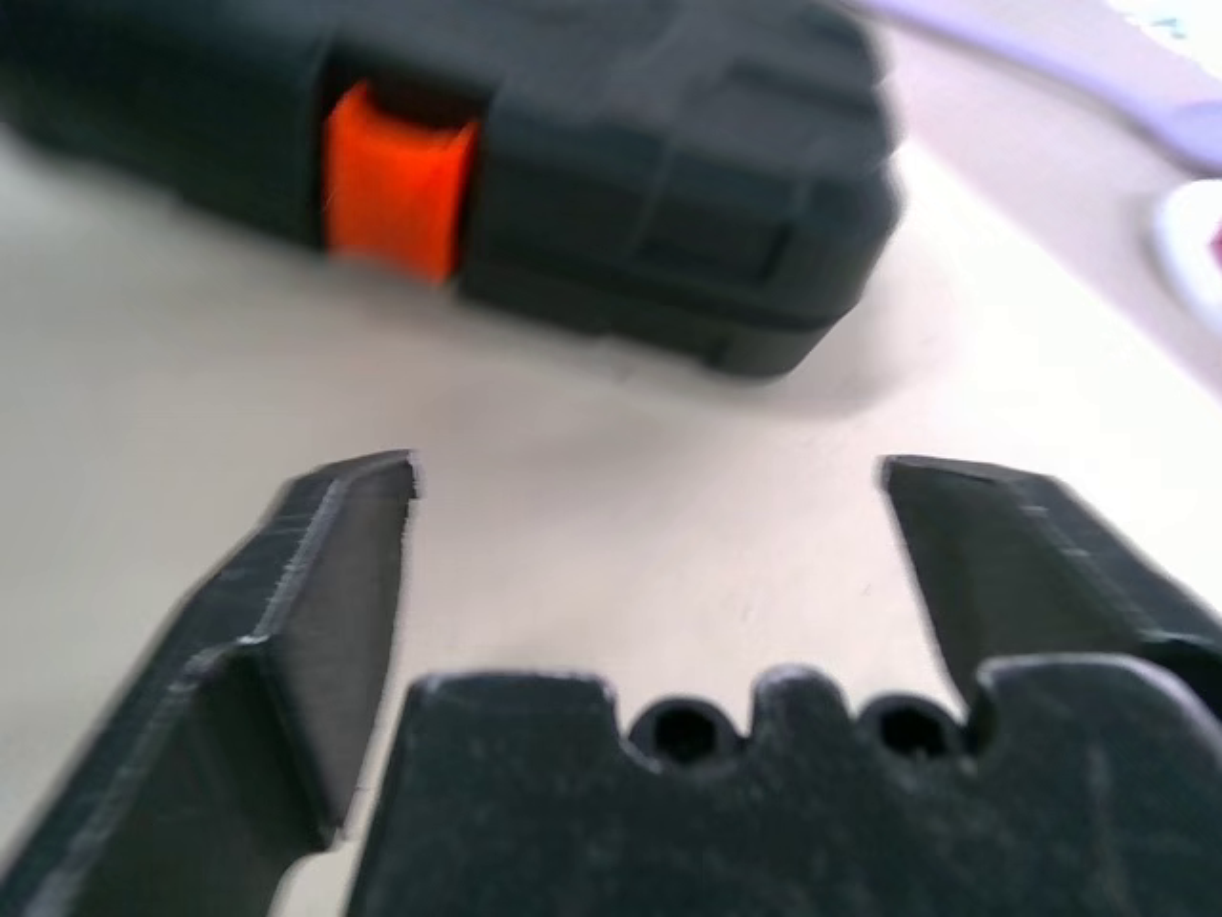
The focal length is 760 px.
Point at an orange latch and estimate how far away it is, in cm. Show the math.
Pixel: (392, 172)
Opposite edges: (324, 172), (464, 192)
Size in pixels = sqrt((464 - 324)**2 + (192 - 172)**2) = 141 px
Real size ~ 3.2 cm
Depth = focal length * real size / size in pixels = 760 * 3.2 / 141 = 17.2 cm
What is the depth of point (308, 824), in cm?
6.7
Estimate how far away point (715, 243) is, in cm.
17.3
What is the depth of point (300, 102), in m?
0.158
